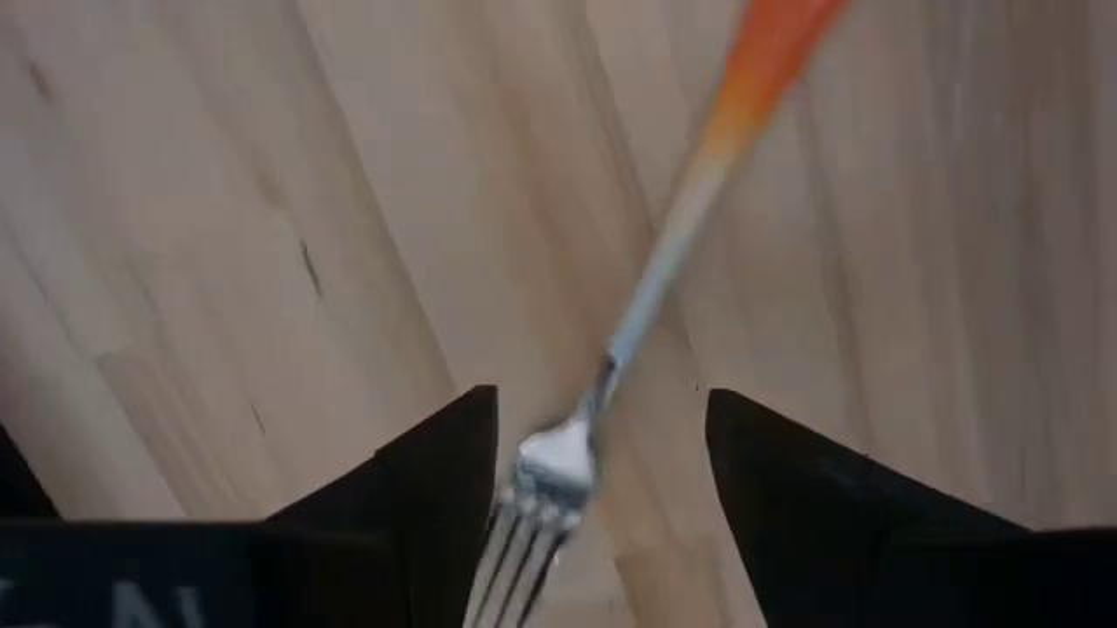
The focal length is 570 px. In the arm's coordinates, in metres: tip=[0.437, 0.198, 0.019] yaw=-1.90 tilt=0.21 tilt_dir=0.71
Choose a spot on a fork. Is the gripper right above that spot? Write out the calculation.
Fork: pixel (637, 323)
Where the gripper would land: (623, 385)
Gap right in the image ≈ 0.003 m
Gap up in the image ≈ 0.015 m
Image right, in the arm's axes = (cos(yaw), sin(yaw)) = (cos(-1.90), sin(-1.90)) = (-0.323, -0.946)
Image up, in the arm's axes = (-sin(yaw), cos(yaw)) = (0.946, -0.323)
Move = gap right × image right + gap up × image up = 0.003 × (-0.323, -0.946) + 0.015 × (0.946, -0.323) = (0.013, -0.008) m
Goal = tip + move = (0.437, 0.198) + (0.013, -0.008) = (0.450, 0.190) m
Distance to move = √(0.013² + (-0.008)²) = 0.015 m
Lined up (within 0.02 m)? 0.015 < 0.02, so yes
